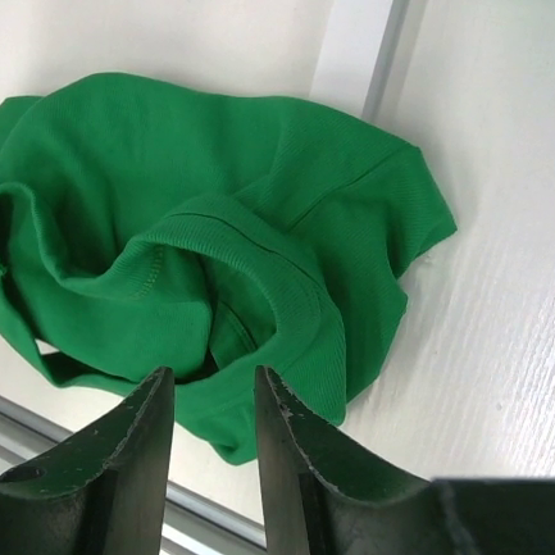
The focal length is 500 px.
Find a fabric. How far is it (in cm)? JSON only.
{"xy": [92, 251], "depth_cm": 29.4}
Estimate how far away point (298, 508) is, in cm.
6.9
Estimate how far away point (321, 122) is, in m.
0.224
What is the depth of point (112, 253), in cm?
29.5
